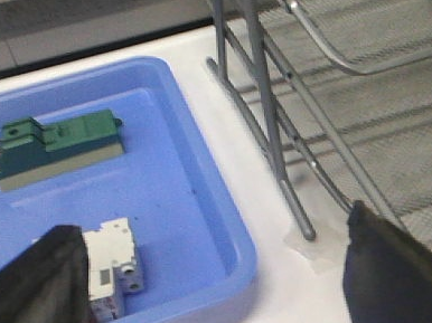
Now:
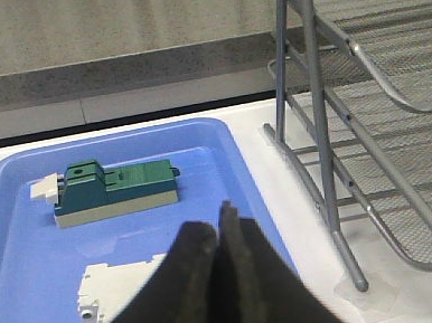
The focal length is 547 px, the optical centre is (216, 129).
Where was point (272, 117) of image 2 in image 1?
[214, 51]
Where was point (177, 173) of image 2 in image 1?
[119, 124]
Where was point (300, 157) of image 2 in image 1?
[243, 95]
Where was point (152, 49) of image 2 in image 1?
out of view
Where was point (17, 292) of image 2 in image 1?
out of view
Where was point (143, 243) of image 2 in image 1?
[91, 203]
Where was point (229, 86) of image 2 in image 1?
[169, 15]
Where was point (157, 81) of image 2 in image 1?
[89, 15]
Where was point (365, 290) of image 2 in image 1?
[313, 239]
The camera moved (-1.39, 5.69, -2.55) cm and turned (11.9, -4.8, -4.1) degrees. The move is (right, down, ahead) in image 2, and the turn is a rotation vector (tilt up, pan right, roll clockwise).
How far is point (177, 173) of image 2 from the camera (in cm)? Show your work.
In image 1: (119, 124)
Lens distortion: small
With the camera's turn undone = (119, 124) rotated by (-11.9, 4.8, 4.1) degrees = (161, 233)
Shift in y = 233 - 173 = 60 px
Pixels from centre = 233 - 129 = 104 px
Depth = (focal length * move down - pixels from centre * move ahead) / shift = (547 * 5.69 - 104 * (-2.55)) / 60 = (3112.43 - (-265.2)) / 60 = 3377.63 / 60 = 56.3 cm
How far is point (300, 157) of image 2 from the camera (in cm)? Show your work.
In image 1: (243, 95)
Lens distortion: small
With the camera's turn undone = (243, 95) rotated by (-11.9, 4.8, 4.1) degrees = (288, 213)
Shift in y = 213 - 157 = 56 px
Pixels from centre = 213 - 129 = 84 px
Depth = (focal length * move down - pixels from centre * move ahead) / shift = (547 * 5.69 - 84 * (-2.55)) / 56 = (3112.43 - (-214.2)) / 56 = 3326.63 / 56 = 59.4 cm
